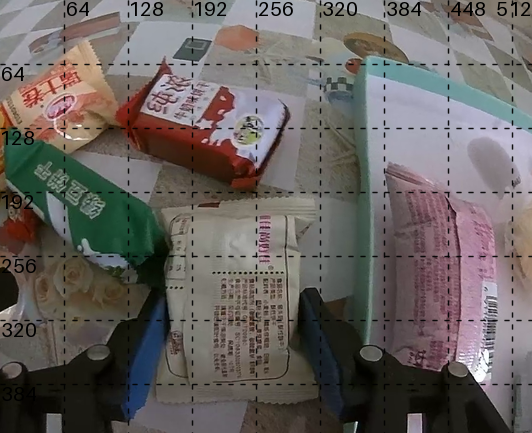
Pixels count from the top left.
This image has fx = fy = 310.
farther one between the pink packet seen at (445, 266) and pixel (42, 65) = pixel (42, 65)
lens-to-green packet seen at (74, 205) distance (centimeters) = 9.3
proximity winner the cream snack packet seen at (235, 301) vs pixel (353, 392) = pixel (353, 392)
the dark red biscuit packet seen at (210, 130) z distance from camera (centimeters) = 12.7
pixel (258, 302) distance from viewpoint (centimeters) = 10.7
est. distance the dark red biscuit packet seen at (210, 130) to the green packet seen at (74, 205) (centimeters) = 6.4
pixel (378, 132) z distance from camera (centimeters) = 16.2
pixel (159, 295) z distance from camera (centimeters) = 10.6
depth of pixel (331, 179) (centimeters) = 15.2
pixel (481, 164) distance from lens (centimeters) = 16.4
